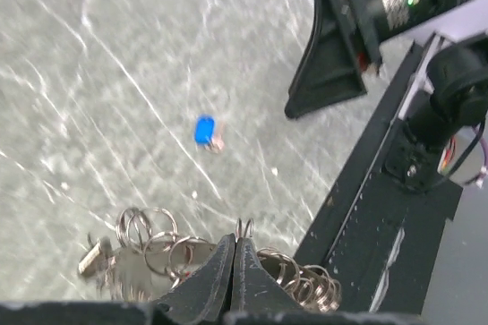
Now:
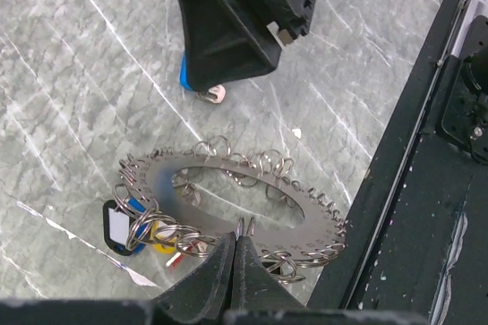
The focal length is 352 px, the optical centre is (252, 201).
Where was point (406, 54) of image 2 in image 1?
[360, 117]
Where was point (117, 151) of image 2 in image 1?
[151, 182]
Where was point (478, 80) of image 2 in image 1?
[413, 134]
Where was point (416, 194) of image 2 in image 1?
[365, 215]
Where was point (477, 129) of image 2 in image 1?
[412, 168]
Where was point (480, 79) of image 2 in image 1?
[414, 133]
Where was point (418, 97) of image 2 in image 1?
[370, 146]
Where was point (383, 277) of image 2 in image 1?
[336, 271]
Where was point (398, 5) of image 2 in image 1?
hidden
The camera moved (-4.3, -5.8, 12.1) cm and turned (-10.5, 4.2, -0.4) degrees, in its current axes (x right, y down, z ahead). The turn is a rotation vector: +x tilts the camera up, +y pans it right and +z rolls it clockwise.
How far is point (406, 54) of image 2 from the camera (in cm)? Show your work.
In image 1: (360, 117)
Lens distortion: small
Without the rotation = (360, 117) rotated by (10.5, -4.2, 0.4) degrees = (339, 48)
Disparity in x = 339 - 406 = -67 px
Pixels from centre = 339 - 252 = 87 px
Depth = (focal length · move right - pixels from centre · move ahead) / disparity = (352 · (-4.3) - 87 · 12.1) / (-67) = (-1513.6 - 1052.7) / (-67) = -2566.3 / (-67) = 38.3 cm
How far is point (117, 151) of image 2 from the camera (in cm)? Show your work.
In image 1: (151, 182)
Lens distortion: small
Without the rotation = (151, 182) rotated by (10.5, -4.2, 0.4) degrees = (119, 114)
Disparity in y = 114 - 151 = -37 px
Pixels from centre = 114 - 201 = -87 px
Depth = (focal length · move down - pixels from centre · move ahead) / disparity = (352 · (-5.8) - (-87) · 12.1) / (-37) = (-2041.6 - (-1052.7)) / (-37) = -988.9 / (-37) = 26.7 cm
